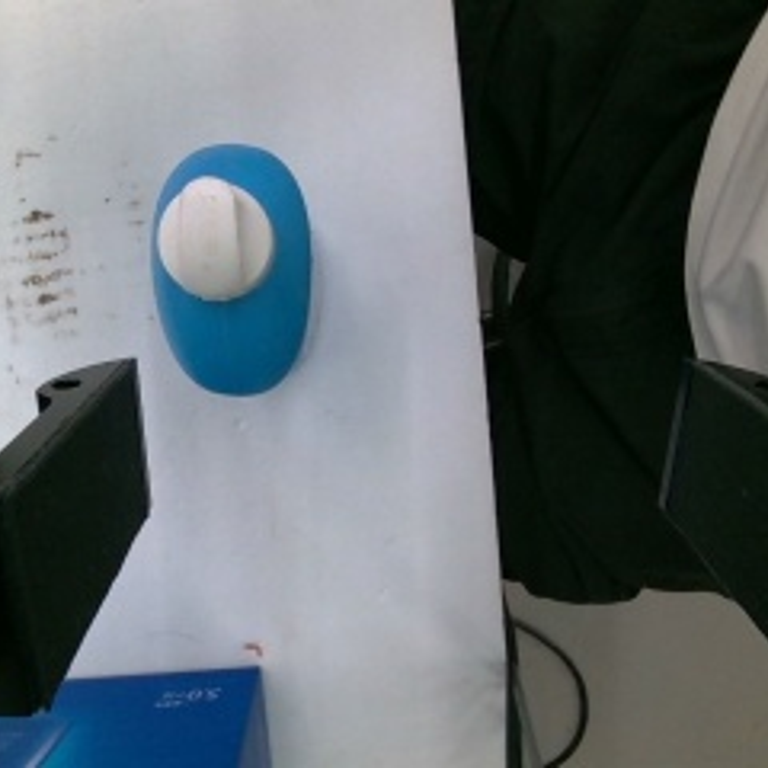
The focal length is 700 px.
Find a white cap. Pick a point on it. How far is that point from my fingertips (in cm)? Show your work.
Where the fingertips would meet: pixel (405, 430), depth: about 11.4 cm
White cap: pixel (216, 235), depth: about 19.1 cm
Forward = object depth - fingertip depth = 19.1 - 11.4 = 7.7 cm
Right of the fingertips: about -4.5 cm
Down from the fingertips: about -4.8 cm
Distance = sqrt(forward^2 + right^2 + down^2) = sqrt(7.7^2 + (-4.5)^2 + (-4.8)^2) = 10.1 cm
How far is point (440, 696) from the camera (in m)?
0.410
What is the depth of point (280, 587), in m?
0.403
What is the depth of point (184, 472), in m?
0.397
